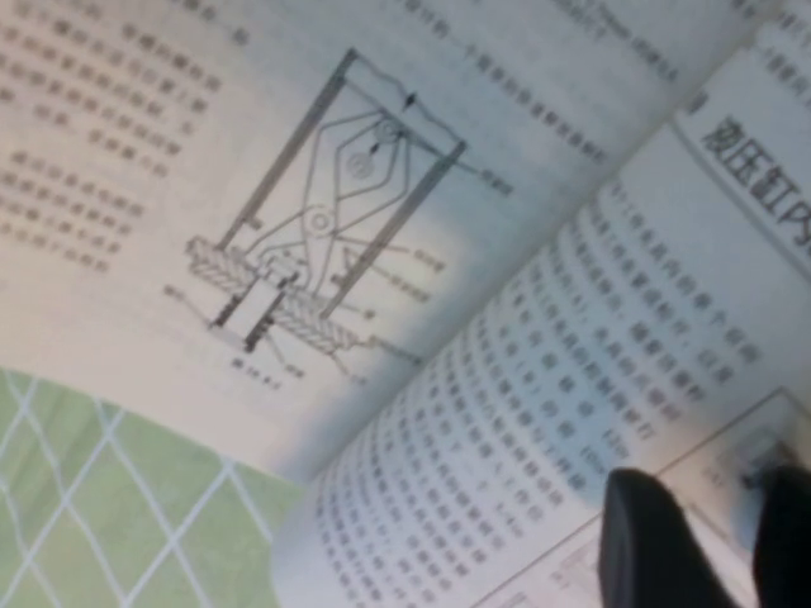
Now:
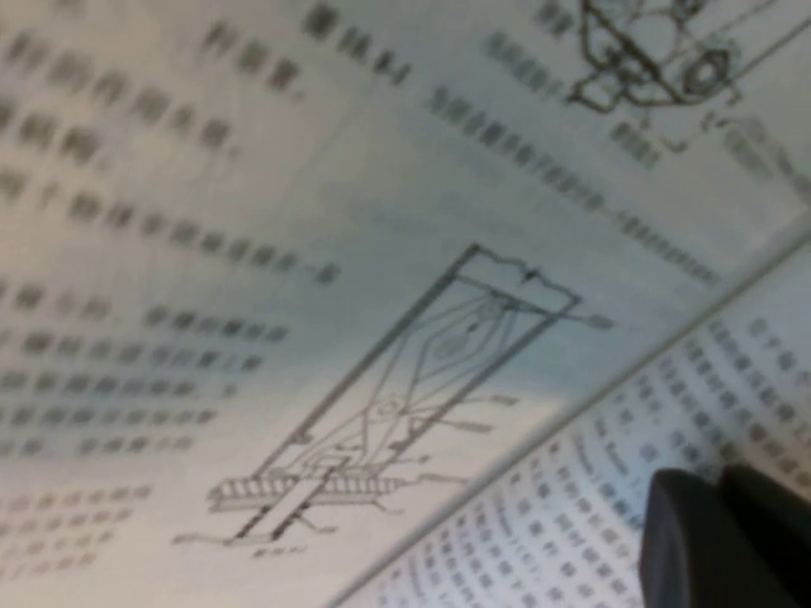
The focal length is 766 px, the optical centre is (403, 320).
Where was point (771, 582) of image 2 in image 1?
on the gripper
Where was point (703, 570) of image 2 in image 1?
on the gripper
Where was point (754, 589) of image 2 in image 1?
on the gripper
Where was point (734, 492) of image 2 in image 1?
on the gripper
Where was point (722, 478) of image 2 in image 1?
on the gripper
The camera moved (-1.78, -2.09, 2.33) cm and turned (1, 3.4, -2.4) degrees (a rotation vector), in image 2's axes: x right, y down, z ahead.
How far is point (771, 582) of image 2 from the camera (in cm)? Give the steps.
Same point in image 1: it moves with the camera, so can't triangulate
Depth ≈ 8.6 cm
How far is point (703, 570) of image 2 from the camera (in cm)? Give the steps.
Same point in image 1: it moves with the camera, so can't triangulate
Depth ≈ 8.8 cm
